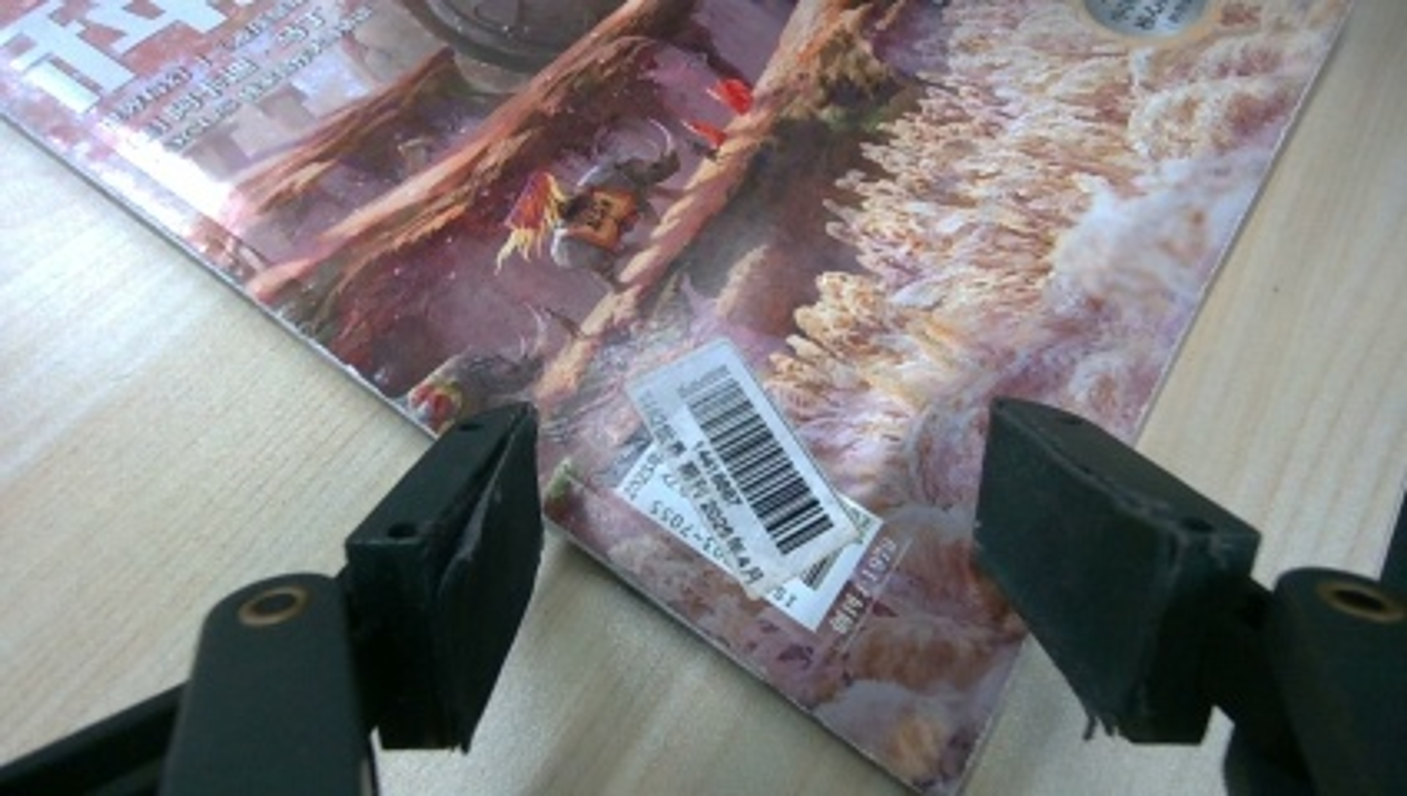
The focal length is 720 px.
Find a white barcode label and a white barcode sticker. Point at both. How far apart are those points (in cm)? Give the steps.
White barcode label: pixel (808, 592), depth ≈ 10.4 cm
White barcode sticker: pixel (758, 492), depth ≈ 11.0 cm
Gap in the image plane ≈ 1.5 cm
Depth gap = 11.0 − 10.4 = 0.6 cm
Distance = √(gap in the image plane² + depth gap²) = √(1.5² + 0.6²) = 1.6 cm
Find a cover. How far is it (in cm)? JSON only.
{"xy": [715, 223], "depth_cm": 13.3}
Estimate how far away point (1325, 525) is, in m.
0.11
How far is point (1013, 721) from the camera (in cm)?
10.1
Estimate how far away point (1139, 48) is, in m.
0.15
